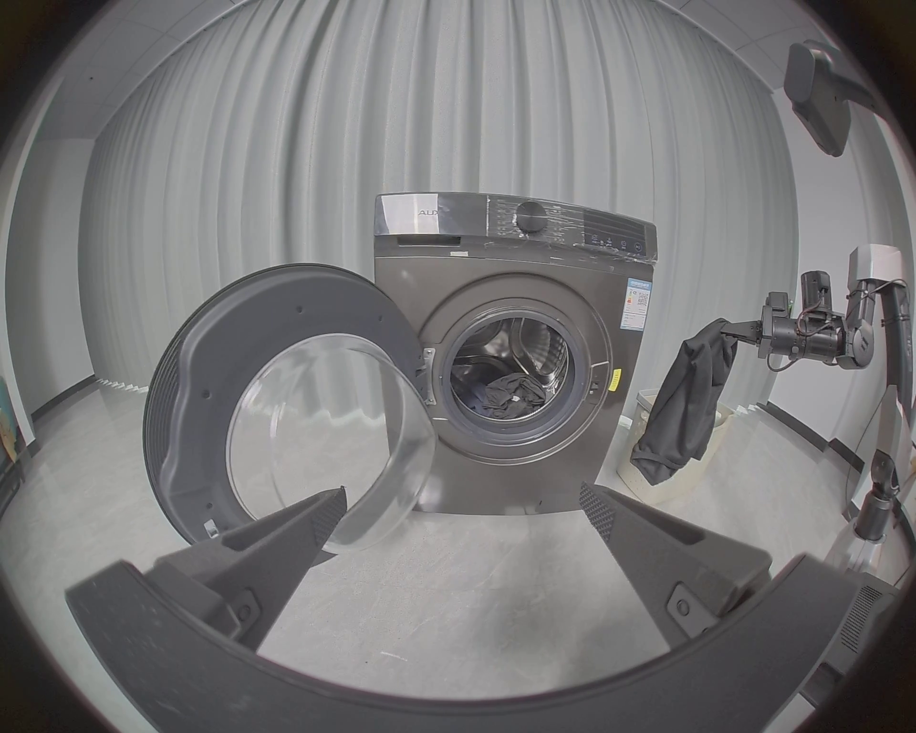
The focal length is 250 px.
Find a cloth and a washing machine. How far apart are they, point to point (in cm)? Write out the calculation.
Cloth: at (501, 403), depth ~ 70.1 cm
Washing machine: at (507, 309), depth ~ 48.2 cm
Gap across the image ~ 22.1 cm
Depth gap = 70.1 - 48.2 = 21.9 cm
Distance = sqrt(gap across the image**2 + depth gap**2) = sqrt(22.1**2 + 21.9**2) = 31.1 cm
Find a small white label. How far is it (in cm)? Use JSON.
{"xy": [637, 288], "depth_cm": 44.8}
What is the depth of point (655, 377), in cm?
114.6
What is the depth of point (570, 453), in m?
0.60
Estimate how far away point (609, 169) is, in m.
0.76
